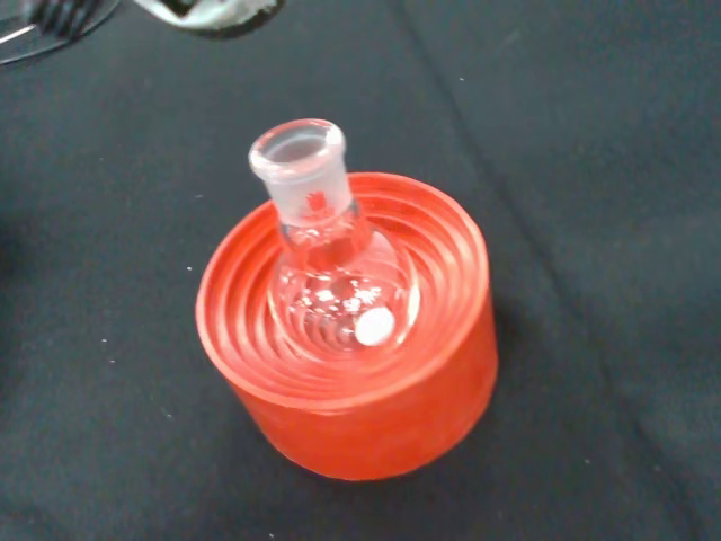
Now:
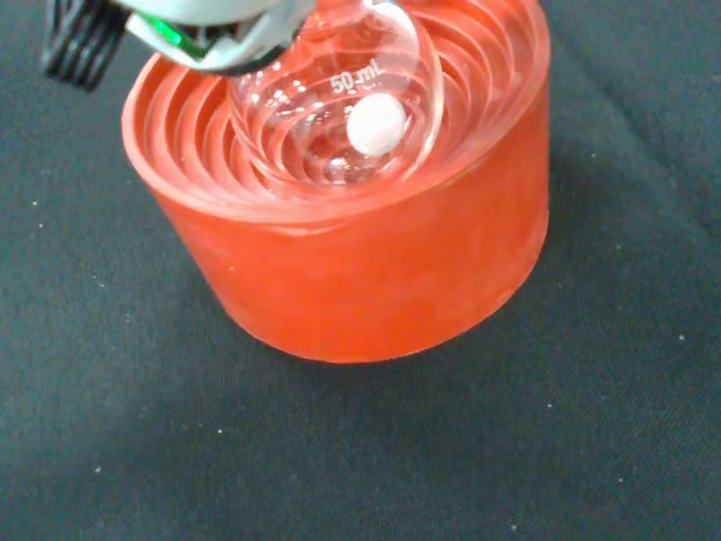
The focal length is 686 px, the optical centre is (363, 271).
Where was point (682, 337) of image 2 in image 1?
[587, 461]
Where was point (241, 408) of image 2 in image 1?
[284, 517]
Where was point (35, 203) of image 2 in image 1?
[104, 340]
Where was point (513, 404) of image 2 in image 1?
[474, 511]
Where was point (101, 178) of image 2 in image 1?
[158, 321]
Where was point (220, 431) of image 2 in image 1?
[271, 535]
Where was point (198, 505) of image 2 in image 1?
out of view
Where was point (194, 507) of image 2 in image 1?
out of view
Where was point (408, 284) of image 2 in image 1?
[399, 435]
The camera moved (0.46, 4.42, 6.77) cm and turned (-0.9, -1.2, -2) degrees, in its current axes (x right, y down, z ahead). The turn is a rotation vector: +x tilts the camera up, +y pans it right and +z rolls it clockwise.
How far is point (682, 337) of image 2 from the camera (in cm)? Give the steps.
Same point in image 1: (587, 461)
Lens distortion: small
With the camera's turn undone = (587, 461) rotated by (0.9, 1.2, 2) degrees = (595, 459)
Parallax in y = 459 − 337 = 122 px
Pixels from centre = 459 − 271 = 188 px
Depth = (focal length × move down − pixels from centre × move ahead) ÷ parallax = (686 × 4.42 − 188 × 6.77) ÷ 122 = (3032.12 − 1272.76) ÷ 122 = 1759.36 ÷ 122 = 14.4 cm
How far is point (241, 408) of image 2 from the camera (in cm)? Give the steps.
Same point in image 1: (284, 517)
Lens distortion: small
With the camera's turn undone = (284, 517) rotated by (0.9, 1.2, 2) degrees = (291, 502)
Parallax in y = 502 − 408 = 94 px
Pixels from centre = 502 − 271 = 231 px
Depth = (focal length × move down − pixels from centre × move ahead) ÷ parallax = (686 × 4.42 − 231 × 6.77) ÷ 94 = (3032.12 − 1563.87) ÷ 94 = 1468.25 ÷ 94 = 15.6 cm
